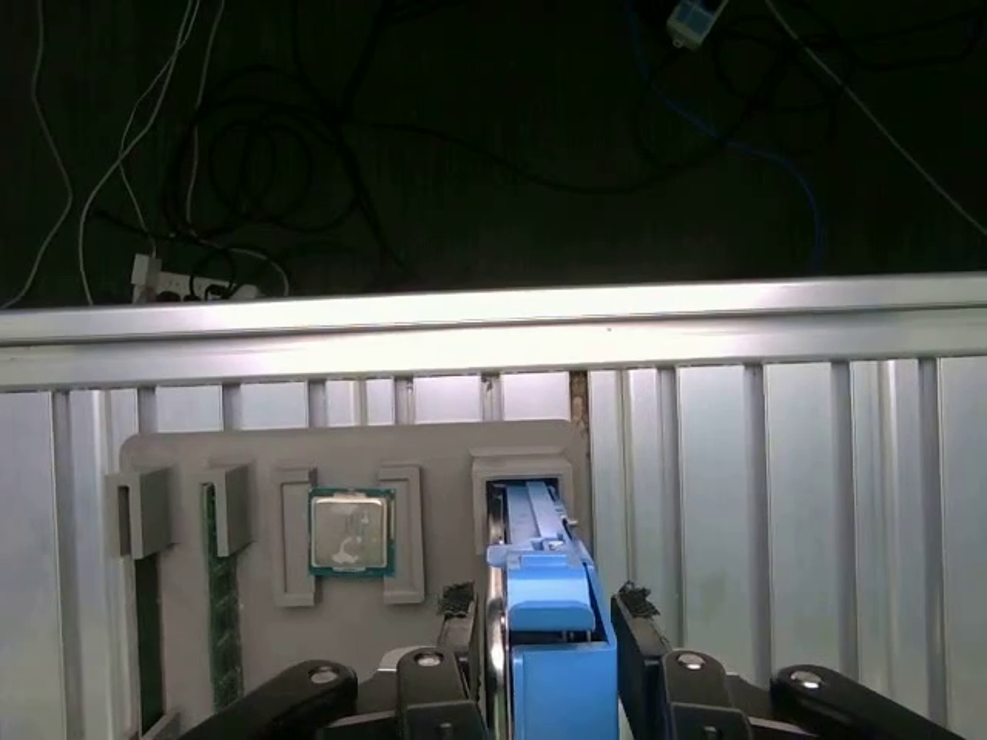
Horizontally in the image, is the disk on the left or the right of the processor chip? right
Is the width of the processor chip smaller than 3 in? yep
Is the disk at a larger or smaller distance from the camera than the processor chip? Say farther or closer. closer
Okay, so there's the disk. Is the grey fixture tray near [449, 447] farther from the camera than that, or closer? farther
